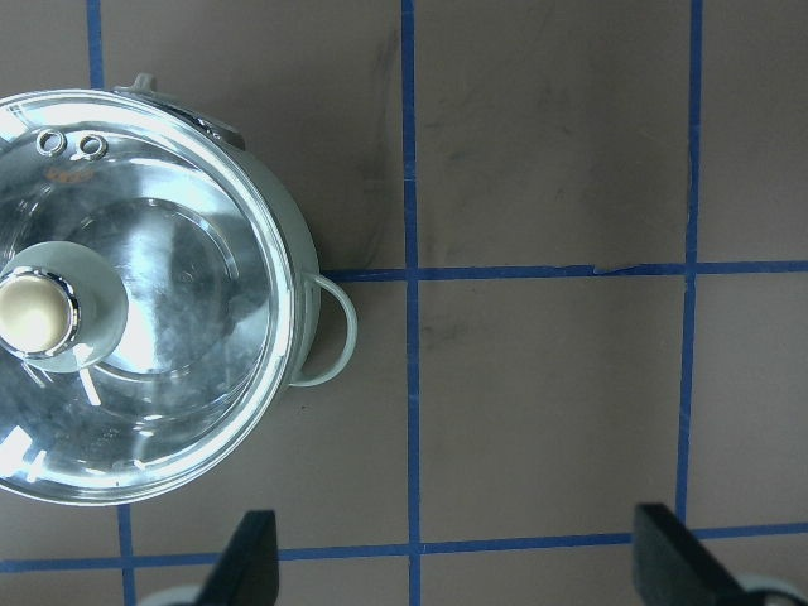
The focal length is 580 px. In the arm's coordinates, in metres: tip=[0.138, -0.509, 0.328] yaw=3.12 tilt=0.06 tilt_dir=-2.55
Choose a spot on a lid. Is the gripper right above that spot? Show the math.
Lid: at (147, 302)
Spot straight below the gripper: (402, 351)
Gap right in the picture ≈ -0.177 m
Gap up in the picture ≈ 0.048 m
Picture right, in the arm's axes = (cos(yaw), sin(yaw)) = (cos(3.12), sin(3.12)) = (-1.000, 0.022)
Picture up, in the arm's axes = (-sin(yaw), cos(yaw)) = (-0.022, -1.000)
Move = gap right × picture right + gap up × picture up = -0.177 × (-1.000, 0.022) + 0.048 × (-0.022, -1.000) = (0.176, -0.052) m
Goal = tip + move = (0.138, -0.509) + (0.176, -0.052) = (0.314, -0.561) m
Distance to move = √(0.176² + (-0.052)²) = 0.184 m
Lined up (within 0.02 m)? 0.184 ≥ 0.02, so no
